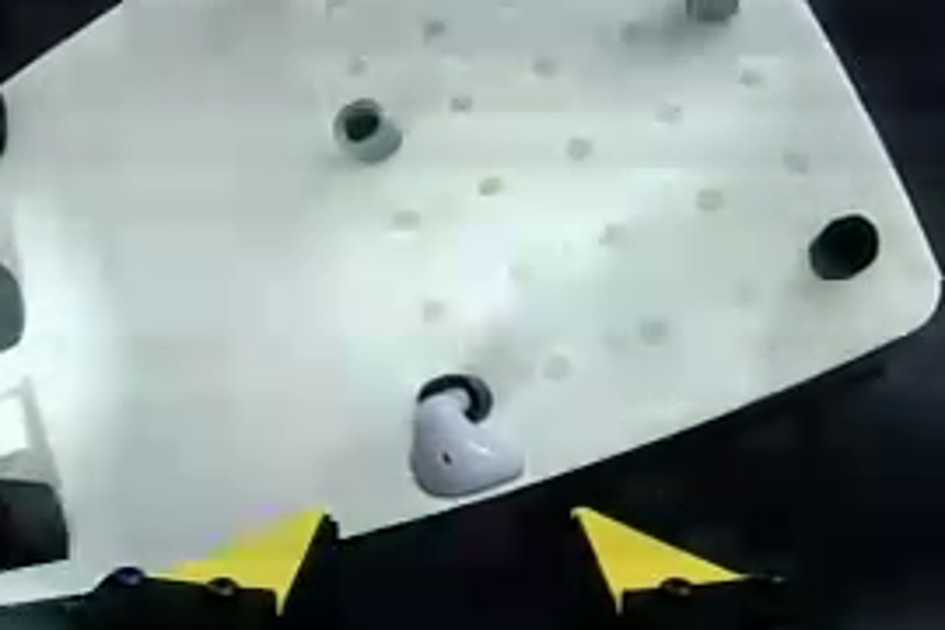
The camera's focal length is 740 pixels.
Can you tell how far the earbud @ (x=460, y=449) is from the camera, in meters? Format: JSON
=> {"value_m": 0.116}
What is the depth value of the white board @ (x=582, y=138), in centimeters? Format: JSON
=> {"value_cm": 15.0}
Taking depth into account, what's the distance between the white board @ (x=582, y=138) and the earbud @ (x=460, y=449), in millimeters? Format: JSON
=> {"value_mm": 69}
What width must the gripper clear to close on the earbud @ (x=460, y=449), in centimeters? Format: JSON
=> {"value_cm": 1.4}
